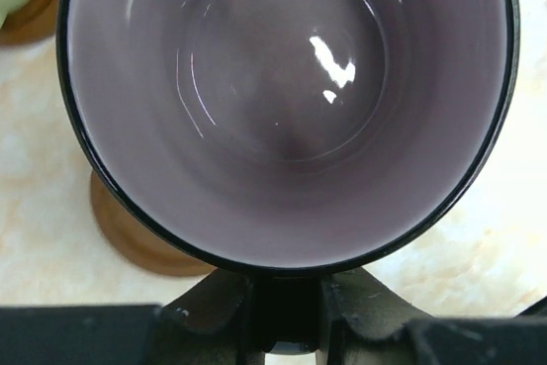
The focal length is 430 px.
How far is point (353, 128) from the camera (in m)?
0.14
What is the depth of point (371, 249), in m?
0.09
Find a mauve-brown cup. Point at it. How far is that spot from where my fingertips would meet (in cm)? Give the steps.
Where the fingertips would meet: at (291, 233), depth ≈ 14.9 cm
Mauve-brown cup: at (289, 69), depth ≈ 13.4 cm
Forward = object depth − fingertip depth = 13.4 − 14.9 = -1.5 cm
Right of the fingertips ≈ -0.1 cm
Down from the fingertips ≈ -5.3 cm
Total distance = √(forward² + right² + down²) = √((-1.5)² + (-0.1)² + (-5.3)²) = 5.5 cm
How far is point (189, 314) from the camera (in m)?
0.07
